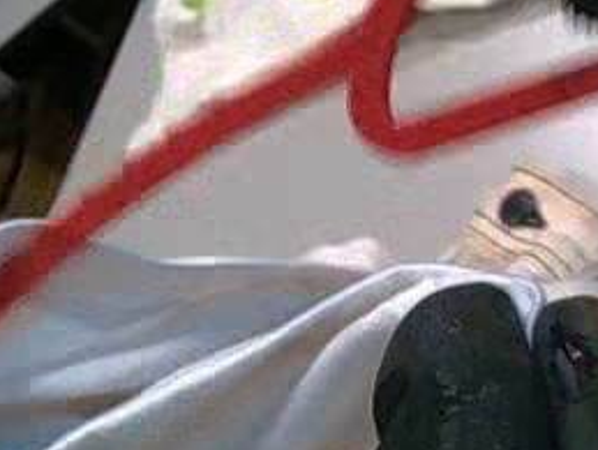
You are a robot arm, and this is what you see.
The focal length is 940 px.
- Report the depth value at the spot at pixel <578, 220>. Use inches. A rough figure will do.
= 13
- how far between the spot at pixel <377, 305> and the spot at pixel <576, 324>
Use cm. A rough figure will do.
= 5
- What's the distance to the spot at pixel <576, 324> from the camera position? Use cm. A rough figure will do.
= 8
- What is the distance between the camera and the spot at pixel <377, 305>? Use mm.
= 126
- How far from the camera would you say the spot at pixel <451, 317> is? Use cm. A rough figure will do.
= 8
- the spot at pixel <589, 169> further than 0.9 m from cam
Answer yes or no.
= no
